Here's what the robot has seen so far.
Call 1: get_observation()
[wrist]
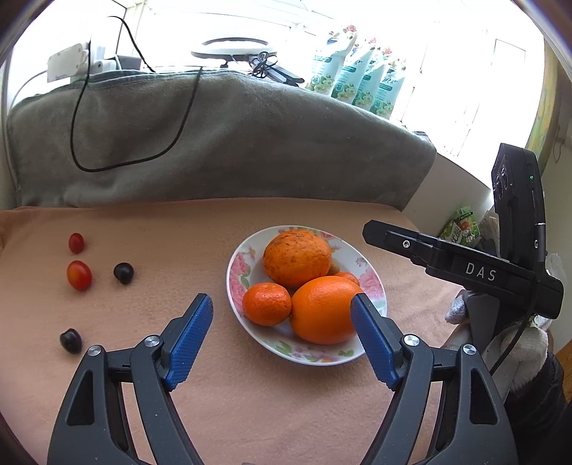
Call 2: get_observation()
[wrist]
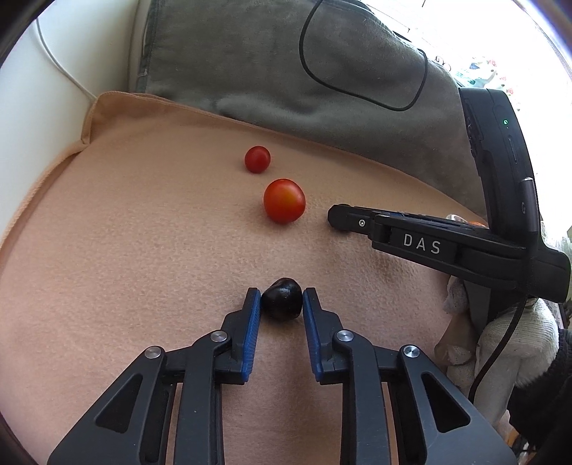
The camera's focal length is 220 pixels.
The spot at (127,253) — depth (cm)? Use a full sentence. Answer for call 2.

The distance from the camera to the spot at (127,253) is 11.2 centimetres.

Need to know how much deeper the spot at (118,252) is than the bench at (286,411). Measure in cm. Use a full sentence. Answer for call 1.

The spot at (118,252) is more remote from the camera than the bench at (286,411) by 7.3 centimetres.

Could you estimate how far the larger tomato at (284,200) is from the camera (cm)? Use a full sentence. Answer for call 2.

From the lens, the larger tomato at (284,200) is about 15.5 centimetres away.

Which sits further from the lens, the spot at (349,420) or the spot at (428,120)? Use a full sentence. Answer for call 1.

Between the spot at (428,120) and the spot at (349,420), the more distant from the lens is the spot at (428,120).

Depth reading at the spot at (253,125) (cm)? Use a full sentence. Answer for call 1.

The spot at (253,125) has a depth from the camera of 24.7 centimetres.

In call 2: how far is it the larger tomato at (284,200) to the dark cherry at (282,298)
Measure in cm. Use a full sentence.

The distance of the larger tomato at (284,200) from the dark cherry at (282,298) is about 7.1 centimetres.

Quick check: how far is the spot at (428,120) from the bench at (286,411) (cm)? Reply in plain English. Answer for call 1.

Straight-line distance, the spot at (428,120) to the bench at (286,411): 182.2 centimetres.

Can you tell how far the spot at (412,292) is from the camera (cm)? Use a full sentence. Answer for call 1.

The distance from the camera to the spot at (412,292) comes out to 28.7 centimetres.

